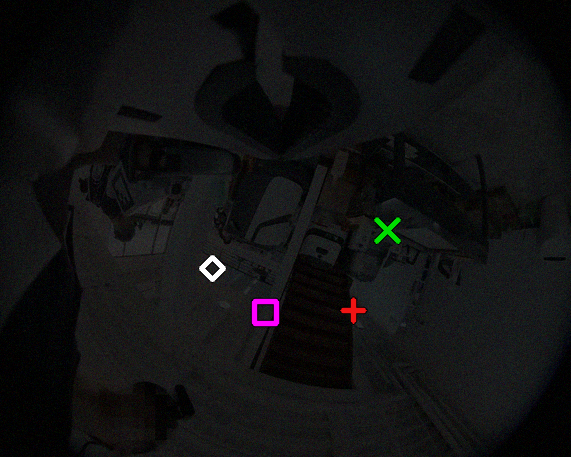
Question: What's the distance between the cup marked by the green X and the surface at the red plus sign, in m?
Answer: 4.67 m

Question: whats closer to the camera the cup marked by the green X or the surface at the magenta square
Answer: the cup marked by the green X

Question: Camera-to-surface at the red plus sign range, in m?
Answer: 3.89 m

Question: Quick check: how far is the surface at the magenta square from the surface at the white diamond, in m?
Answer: 6.25 m

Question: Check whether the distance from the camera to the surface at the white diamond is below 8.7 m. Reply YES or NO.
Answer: YES

